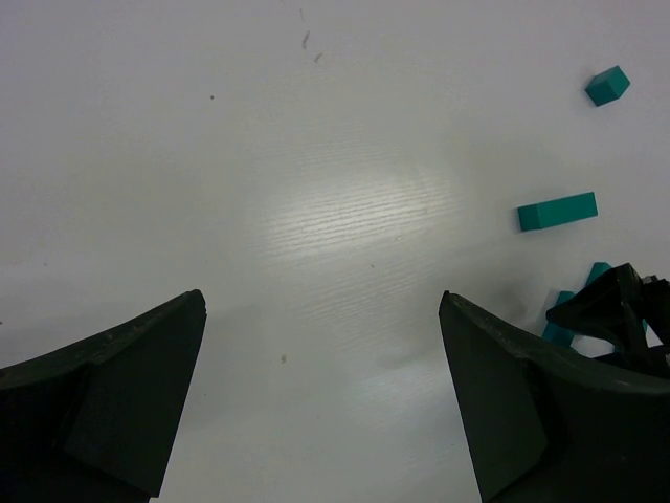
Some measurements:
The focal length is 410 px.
If the small cube located at x=608, y=85 marks the destination, how far should the bar located at x=557, y=210 travel left/right, up/down and forward/back as the camera sees it?
(a) right by 2.7 in; up by 5.2 in; forward by 1.1 in
(b) left by 2.7 in; down by 5.2 in; forward by 1.1 in
(c) right by 2.7 in; down by 5.2 in; forward by 1.1 in
(d) left by 2.7 in; up by 5.2 in; forward by 1.1 in
Answer: a
Compared with 2 in, is the bar narrower?
(a) Yes
(b) No
Answer: a
